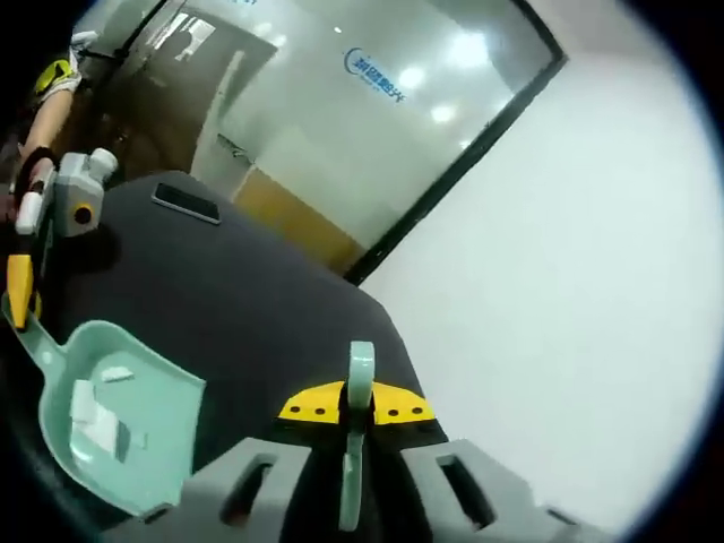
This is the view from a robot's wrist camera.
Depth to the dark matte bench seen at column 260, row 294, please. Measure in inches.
~13.3 in.
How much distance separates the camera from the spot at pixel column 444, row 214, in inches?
~28.6 in.
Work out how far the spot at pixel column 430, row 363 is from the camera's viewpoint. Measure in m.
~0.484 m.
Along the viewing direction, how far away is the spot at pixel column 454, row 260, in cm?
~59.6 cm.
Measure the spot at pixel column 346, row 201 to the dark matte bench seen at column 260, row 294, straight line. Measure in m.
~0.553 m.
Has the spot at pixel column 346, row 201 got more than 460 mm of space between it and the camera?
Yes.
